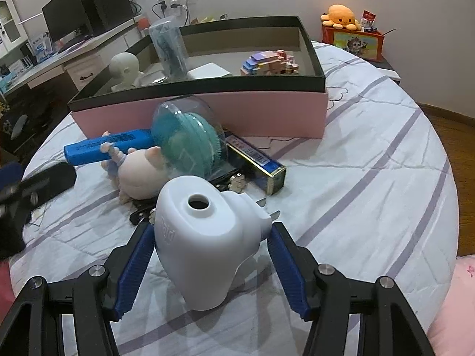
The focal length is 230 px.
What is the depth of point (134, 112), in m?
0.211
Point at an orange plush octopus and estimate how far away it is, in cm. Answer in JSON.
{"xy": [340, 16], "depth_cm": 74.5}
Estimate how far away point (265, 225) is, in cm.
10.2
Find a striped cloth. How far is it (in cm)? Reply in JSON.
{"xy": [369, 196], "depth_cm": 13.0}
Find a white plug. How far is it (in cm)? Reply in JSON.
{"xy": [206, 230], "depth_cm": 7.8}
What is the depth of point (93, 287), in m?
0.062
